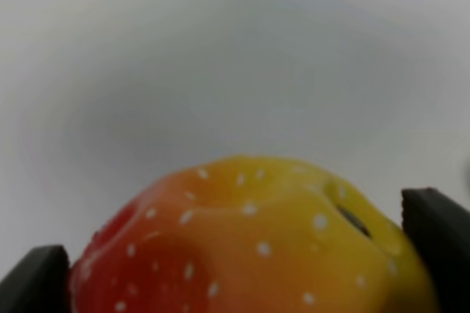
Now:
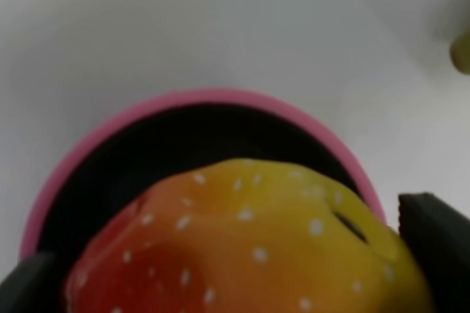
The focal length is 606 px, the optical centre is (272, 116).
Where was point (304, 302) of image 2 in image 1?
moved
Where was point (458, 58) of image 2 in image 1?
out of view
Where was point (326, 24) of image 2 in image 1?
[375, 184]
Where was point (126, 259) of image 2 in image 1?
on the gripper
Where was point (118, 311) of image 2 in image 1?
on the gripper
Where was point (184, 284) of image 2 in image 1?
on the gripper
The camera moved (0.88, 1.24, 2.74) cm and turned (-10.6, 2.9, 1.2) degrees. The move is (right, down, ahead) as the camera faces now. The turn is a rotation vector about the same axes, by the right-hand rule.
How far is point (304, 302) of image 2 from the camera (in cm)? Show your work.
In image 1: it moved, so can't triangulate
Estimated depth ≈ 8.4 cm
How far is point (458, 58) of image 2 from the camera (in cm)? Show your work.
In image 1: out of view, so can't triangulate
Estimated depth ≈ 19.0 cm
